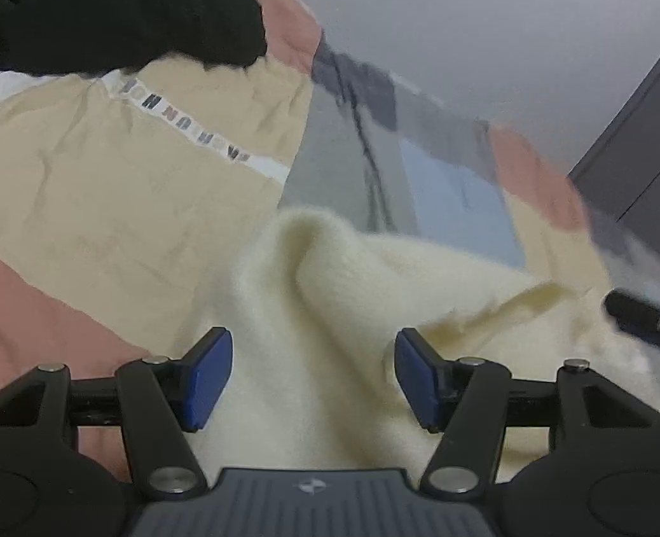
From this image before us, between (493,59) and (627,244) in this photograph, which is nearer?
(627,244)

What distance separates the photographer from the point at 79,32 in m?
0.359

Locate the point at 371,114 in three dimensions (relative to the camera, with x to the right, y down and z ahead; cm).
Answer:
(5.7, -21.0, 63.2)

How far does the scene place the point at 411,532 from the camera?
0.053m

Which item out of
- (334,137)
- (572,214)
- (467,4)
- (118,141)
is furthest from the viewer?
(467,4)

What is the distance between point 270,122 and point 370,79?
0.288 m

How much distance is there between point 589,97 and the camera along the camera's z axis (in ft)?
5.465

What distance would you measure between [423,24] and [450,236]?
4.182 ft

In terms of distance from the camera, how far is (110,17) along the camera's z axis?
1.253 feet

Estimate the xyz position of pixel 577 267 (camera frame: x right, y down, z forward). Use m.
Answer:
(0.363, 0.003, 0.637)

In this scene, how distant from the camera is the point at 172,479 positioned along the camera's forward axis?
6.2 centimetres

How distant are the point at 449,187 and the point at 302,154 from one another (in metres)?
0.193

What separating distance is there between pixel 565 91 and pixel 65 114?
1.846 meters

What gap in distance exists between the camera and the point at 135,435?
0.237 feet

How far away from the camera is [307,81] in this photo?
0.612 meters

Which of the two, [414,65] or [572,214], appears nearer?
[572,214]

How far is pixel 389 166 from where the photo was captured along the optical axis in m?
0.547

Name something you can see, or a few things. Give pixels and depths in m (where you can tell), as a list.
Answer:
- black garment (29, 25): 0.316 m
- cream fleece garment (379, 287)
